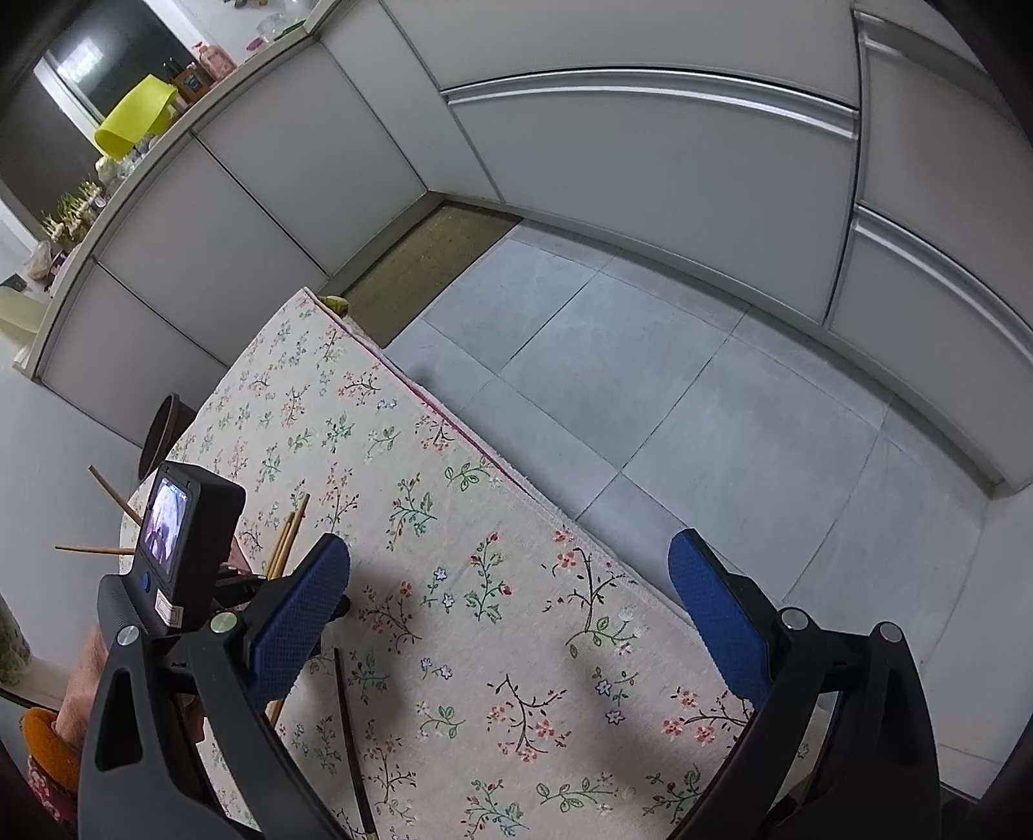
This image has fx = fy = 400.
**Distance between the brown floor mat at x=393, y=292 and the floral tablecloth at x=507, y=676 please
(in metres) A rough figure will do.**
1.00 metres.

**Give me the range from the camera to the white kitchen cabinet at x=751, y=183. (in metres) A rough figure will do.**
0.34 metres.

